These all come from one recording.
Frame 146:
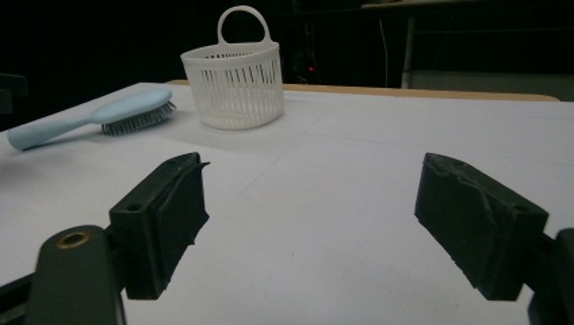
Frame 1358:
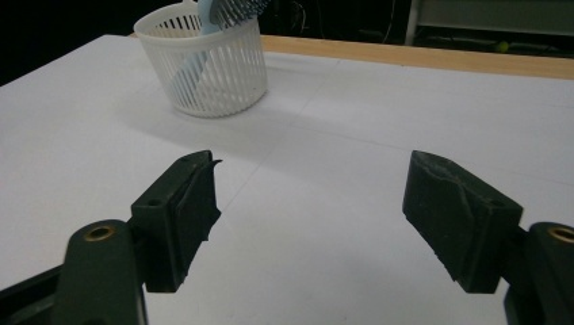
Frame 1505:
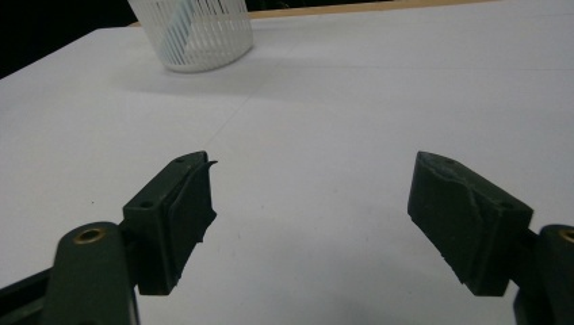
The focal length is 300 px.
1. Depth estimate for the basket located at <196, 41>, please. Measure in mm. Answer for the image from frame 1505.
approximately 318 mm
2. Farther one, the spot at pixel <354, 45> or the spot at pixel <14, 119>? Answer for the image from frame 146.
the spot at pixel <354, 45>
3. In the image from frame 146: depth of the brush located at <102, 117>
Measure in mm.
approximately 405 mm
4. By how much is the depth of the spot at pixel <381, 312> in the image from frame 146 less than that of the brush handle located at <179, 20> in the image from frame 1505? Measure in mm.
144 mm
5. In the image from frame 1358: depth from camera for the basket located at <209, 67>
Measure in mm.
approximately 283 mm
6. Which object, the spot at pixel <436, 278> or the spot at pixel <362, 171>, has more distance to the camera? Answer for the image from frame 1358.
the spot at pixel <362, 171>
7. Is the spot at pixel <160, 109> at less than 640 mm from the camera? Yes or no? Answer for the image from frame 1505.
yes
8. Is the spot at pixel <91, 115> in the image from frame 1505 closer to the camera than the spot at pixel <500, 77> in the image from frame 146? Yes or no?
yes
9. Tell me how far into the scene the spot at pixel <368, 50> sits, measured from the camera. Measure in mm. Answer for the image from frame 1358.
approximately 447 mm
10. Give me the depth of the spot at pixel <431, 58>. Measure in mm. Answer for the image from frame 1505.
approximately 268 mm
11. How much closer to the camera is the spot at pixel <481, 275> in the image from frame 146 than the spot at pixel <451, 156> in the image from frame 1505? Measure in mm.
105 mm
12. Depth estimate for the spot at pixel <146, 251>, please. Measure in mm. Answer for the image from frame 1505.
approximately 70 mm
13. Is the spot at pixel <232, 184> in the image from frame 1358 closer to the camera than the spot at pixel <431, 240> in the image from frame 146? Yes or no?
no
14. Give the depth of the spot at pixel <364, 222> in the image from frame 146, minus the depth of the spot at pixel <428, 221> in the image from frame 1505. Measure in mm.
130 mm
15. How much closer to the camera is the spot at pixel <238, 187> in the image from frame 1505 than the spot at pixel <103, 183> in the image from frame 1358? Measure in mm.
83 mm
